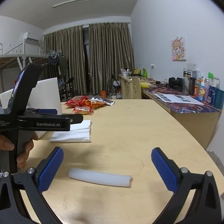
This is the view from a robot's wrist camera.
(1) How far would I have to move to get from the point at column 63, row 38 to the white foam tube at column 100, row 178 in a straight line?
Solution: 14 ft
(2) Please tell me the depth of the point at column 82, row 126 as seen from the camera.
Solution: 1 ft
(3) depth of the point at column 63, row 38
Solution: 9 ft
